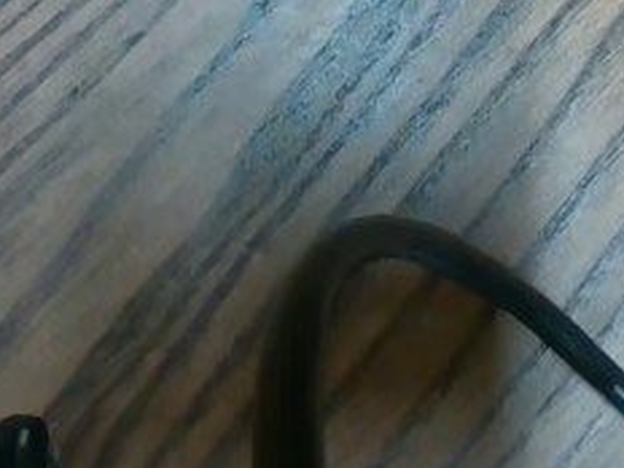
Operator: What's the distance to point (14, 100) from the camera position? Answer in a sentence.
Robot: The depth is 0.134 meters.
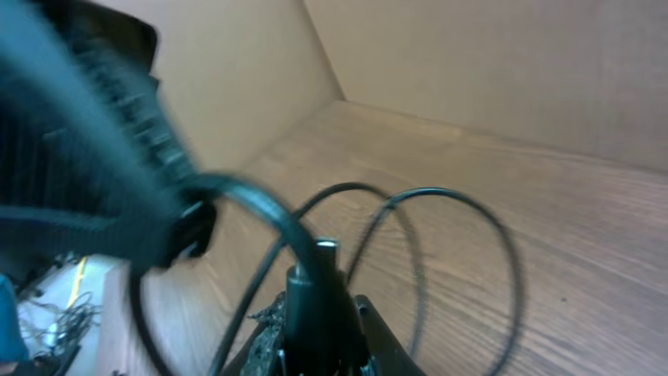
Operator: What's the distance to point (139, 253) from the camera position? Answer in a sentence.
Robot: The depth is 0.069 meters.
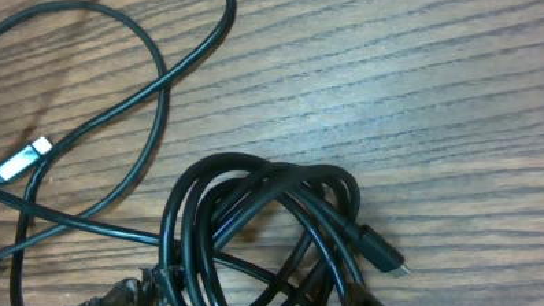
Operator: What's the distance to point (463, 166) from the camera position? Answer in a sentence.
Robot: The depth is 0.194 meters.
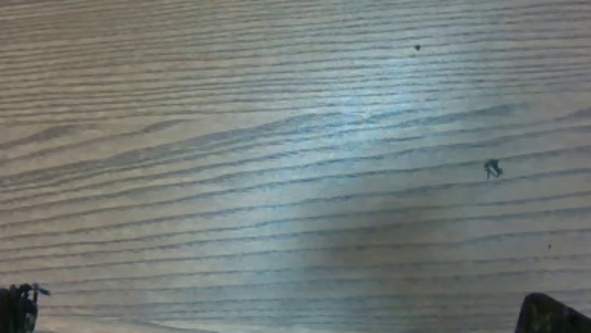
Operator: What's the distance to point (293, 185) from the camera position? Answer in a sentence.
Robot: The depth is 0.285 meters.
